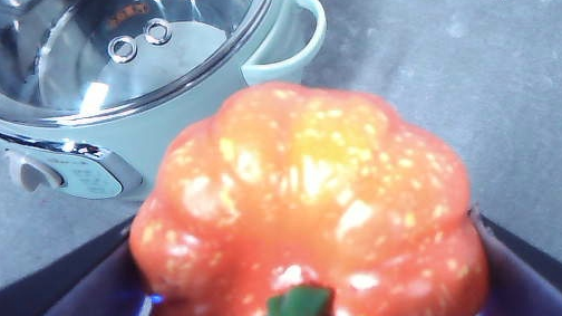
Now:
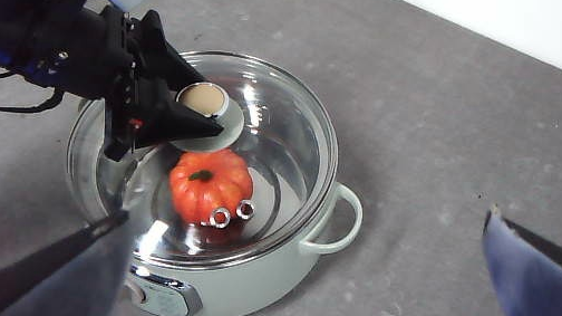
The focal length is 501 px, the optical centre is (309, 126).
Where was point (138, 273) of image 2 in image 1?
[26, 141]
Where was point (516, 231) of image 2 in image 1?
on the gripper
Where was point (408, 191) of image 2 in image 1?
[405, 8]
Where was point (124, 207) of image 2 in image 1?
[41, 85]
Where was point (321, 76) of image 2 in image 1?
out of view
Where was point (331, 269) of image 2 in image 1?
hidden
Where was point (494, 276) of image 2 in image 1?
on the gripper
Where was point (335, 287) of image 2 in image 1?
hidden
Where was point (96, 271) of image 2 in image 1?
on the gripper
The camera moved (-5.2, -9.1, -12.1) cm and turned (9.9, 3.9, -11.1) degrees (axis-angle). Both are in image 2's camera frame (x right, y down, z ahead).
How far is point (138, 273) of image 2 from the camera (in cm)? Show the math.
Same point in image 1: (26, 141)
Lens distortion: small
Corrected for the turn = (26, 141) rotated by (-9.9, -3.9, 11.1) degrees = (-30, 169)
Parallax in x = -30 - 138 = -168 px
Pixels from centre = -30 - 309 = -339 px
Depth = (focal length × move right - pixels from centre × move ahead) / parallax = (501 × (-5.2) - (-339) × (-12.1)) / (-168) = (-2605.2 - 4101.9) / (-168) = -6707.1 / (-168) = 39.9 cm
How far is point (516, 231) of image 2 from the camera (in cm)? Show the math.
Same point in image 1: it moves with the camera, so can't triangulate
Depth by eye ≈ 11.5 cm
